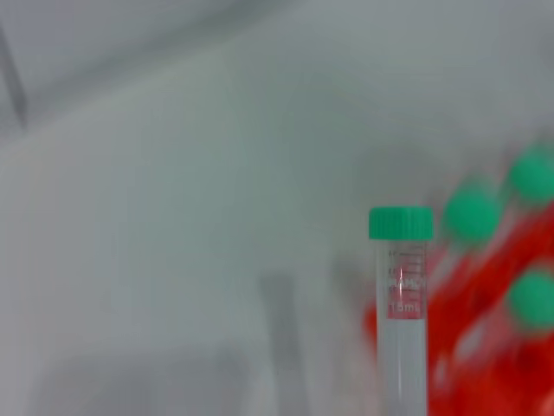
[INFO] the surface at 141,178 vs the surface at 295,36 farther: the surface at 295,36
[INFO] the surface at 283,34 depth value: 14.8 inches
[INFO] range to the surface at 257,331: 11.0 inches
[INFO] estimated depth of the surface at 176,49: 14.0 inches
[INFO] the surface at 114,19 observed depth: 13.5 inches
[INFO] the surface at 238,84 distance to camera: 13.8 inches
